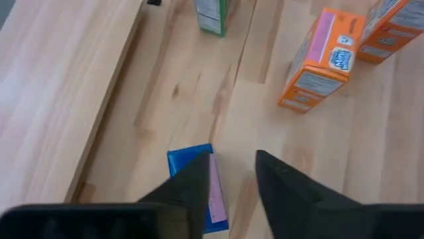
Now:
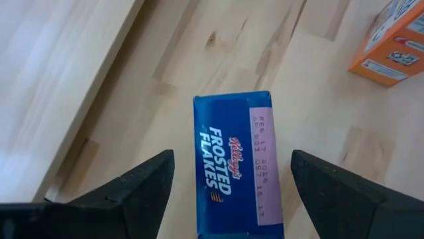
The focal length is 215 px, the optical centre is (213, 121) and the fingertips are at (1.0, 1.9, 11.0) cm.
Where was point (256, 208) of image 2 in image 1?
[210, 214]
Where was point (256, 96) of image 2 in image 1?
[204, 148]
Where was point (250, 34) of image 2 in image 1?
[204, 85]
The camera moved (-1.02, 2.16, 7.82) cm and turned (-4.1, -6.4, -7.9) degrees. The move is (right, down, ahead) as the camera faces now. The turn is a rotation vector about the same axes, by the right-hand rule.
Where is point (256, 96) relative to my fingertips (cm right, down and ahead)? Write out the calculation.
Same point in image 1: (204, 148)
Lens distortion: small
Without the rotation = (204, 148) rotated by (4.1, 6.4, 7.9) degrees = (225, 133)
Disparity in y = 133 - 96 = 37 px
Pixels from centre = 133 - 121 = 12 px
Depth = (focal length · move down - pixels from centre · move ahead) / disparity = (215 · 2.16 - 12 · 7.82) / 37 = (464.4 - 93.84) / 37 = 370.56 / 37 = 10.0 cm
Right of the camera = (x - centre x) · depth / focal length = (256 - 213) · 10.0 / 215 = 2.0 cm
Down from the camera = (y - centre y) · depth / focal length = (96 - 121) · 10.0 / 215 = -1.2 cm
From the fingertips = (right, down, depth) - fingertips = (2.0, -1.2, 10.0) - (1.0, 1.9, 11.0) = (1.0, -3.1, -1.0) cm
Would closing now pinch that exact spot? no
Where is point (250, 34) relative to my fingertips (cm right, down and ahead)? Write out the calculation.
Same point in image 1: (204, 85)
Lens distortion: small
Without the rotation = (204, 85) rotated by (4.1, 6.4, 7.9) degrees = (234, 70)
Disparity in y = 70 - 34 = 36 px
Pixels from centre = 70 - 121 = -51 px
Depth = (focal length · move down - pixels from centre · move ahead) / disparity = (215 · 2.16 - (-51) · 7.82) / 36 = (464.4 - (-398.82)) / 36 = 863.22 / 36 = 24.0 cm
Right of the camera = (x - centre x) · depth / focal length = (250 - 213) · 24.0 / 215 = 4.1 cm
Down from the camera = (y - centre y) · depth / focal length = (34 - 121) · 24.0 / 215 = -9.7 cm
From the fingertips = (right, down, depth) - fingertips = (4.1, -9.7, 24.0) - (1.0, 1.9, 11.0) = (3.1, -11.6, 13.0) cm
Would closing now pinch that exact spot? no
